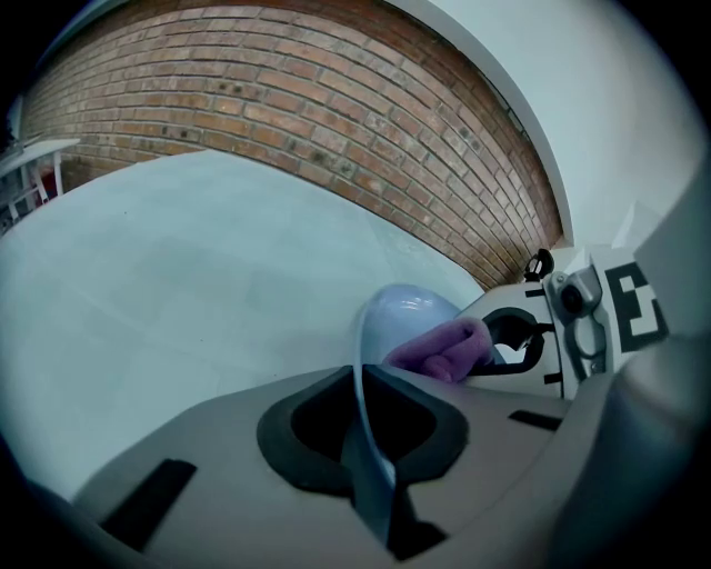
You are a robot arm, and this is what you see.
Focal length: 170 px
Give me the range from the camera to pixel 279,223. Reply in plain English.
The camera is 22.3 cm from pixel 279,223.

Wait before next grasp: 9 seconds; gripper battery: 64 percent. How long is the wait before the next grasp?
9 seconds

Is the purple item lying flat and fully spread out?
No, it is bunched up or folded.

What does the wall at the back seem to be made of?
Brick

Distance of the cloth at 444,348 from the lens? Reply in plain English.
Roughly 9.6 cm.

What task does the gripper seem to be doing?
It seems to be handling a purple cloth near a pale bluish, rounded object.

